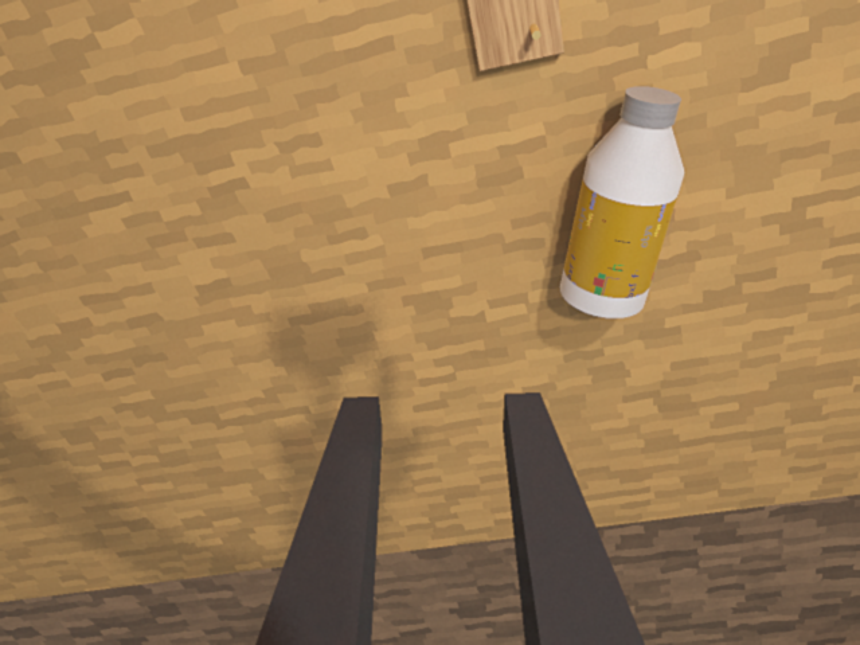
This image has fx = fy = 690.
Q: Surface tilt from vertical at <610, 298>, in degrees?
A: 85
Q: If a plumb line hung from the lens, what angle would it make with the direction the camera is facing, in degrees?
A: 36
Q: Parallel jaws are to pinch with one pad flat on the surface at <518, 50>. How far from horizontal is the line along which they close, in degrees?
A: 90
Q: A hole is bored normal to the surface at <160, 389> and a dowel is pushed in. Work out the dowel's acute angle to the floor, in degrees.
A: 90
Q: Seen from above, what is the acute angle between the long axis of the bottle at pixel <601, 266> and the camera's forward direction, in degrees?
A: 1
